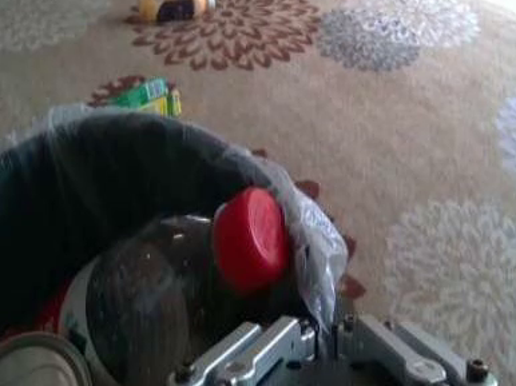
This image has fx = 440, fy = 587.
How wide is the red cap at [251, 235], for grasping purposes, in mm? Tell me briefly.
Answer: Around 29 millimeters, I'd say.
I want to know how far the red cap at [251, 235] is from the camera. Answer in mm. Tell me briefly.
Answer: Roughly 165 millimeters from the viewpoint.
